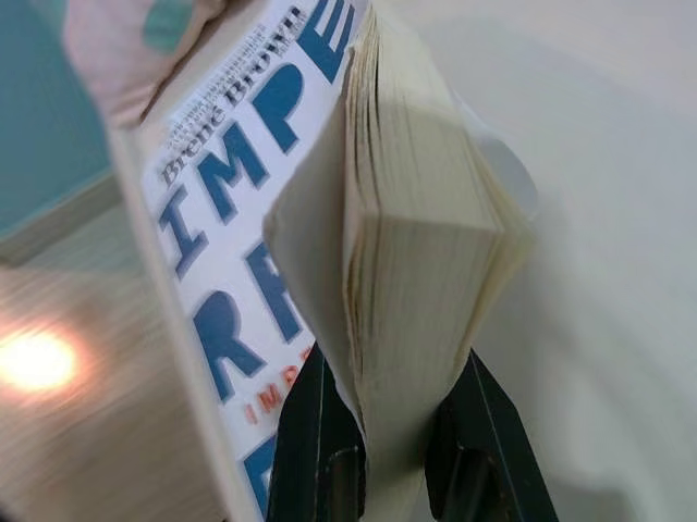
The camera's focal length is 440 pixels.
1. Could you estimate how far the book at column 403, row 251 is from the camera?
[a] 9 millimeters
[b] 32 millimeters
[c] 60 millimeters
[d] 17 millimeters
[c]
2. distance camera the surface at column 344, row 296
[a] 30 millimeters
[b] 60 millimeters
[b]
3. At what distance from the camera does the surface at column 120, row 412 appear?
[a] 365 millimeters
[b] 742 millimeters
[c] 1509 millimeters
[b]
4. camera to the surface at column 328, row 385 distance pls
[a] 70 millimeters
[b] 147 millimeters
[a]
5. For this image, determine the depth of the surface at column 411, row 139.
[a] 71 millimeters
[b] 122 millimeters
[a]
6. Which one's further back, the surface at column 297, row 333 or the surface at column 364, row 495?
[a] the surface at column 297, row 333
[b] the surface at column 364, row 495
[a]
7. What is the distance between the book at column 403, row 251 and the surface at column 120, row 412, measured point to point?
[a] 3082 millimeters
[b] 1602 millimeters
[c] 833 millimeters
[c]
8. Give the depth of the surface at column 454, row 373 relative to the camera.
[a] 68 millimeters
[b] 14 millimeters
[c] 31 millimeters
[a]
